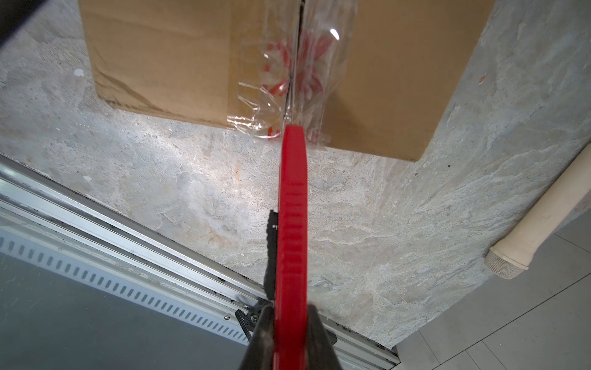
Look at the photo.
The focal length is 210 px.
(1) Which has the larger depth value, the red-handled knife at pixel column 292, row 207 or pixel column 470, row 32?
Solution: pixel column 470, row 32
(2) Which has the larger depth value, pixel column 484, row 336 or pixel column 210, row 205?
Solution: pixel column 484, row 336
(3) Which has the larger depth value, pixel column 109, row 346 or pixel column 503, row 18?
Solution: pixel column 109, row 346
(4) What's the straight distance from the red-handled knife at pixel column 292, row 207 over to pixel column 484, row 336? [inches] No need to be exact.
Solution: 24
(5) distance from pixel column 202, row 308 to pixel column 210, row 205? [inches] No need to be exact.
Solution: 7
